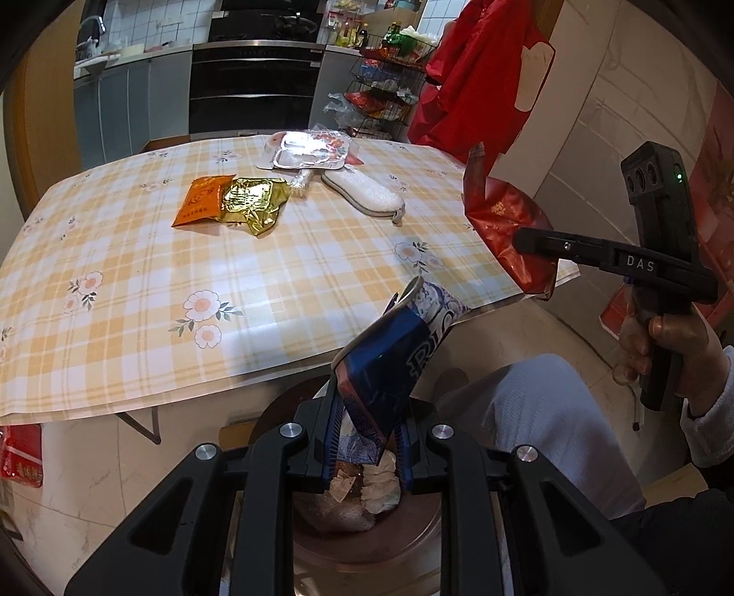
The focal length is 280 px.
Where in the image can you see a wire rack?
(386,96)

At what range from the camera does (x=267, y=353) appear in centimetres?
23.6

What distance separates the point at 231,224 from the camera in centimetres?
33.0

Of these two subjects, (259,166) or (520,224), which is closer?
(520,224)

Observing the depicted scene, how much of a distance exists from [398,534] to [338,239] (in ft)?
1.361

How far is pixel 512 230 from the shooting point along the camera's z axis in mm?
179

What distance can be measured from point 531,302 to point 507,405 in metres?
1.084

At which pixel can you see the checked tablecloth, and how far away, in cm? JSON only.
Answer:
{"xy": [138, 284], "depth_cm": 23.5}

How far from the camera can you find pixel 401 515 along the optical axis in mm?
338

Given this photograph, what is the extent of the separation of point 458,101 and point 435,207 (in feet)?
1.568

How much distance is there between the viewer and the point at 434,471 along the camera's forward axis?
65 mm

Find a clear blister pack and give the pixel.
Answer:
(308, 149)

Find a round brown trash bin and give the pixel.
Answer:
[413,546]

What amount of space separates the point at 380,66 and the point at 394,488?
5.544ft

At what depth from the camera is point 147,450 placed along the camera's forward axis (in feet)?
1.552

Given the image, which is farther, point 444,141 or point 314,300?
point 444,141

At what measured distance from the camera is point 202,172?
15.88 inches

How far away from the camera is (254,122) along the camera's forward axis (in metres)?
1.613

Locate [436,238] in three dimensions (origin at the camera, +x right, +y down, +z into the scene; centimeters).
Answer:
(11.0, -10.3, 42.2)

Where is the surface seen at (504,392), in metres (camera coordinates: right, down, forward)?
(0.214, 0.134, 0.381)

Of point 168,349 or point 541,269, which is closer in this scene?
point 541,269

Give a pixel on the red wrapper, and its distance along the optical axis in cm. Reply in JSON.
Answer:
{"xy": [505, 225], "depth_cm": 18.0}
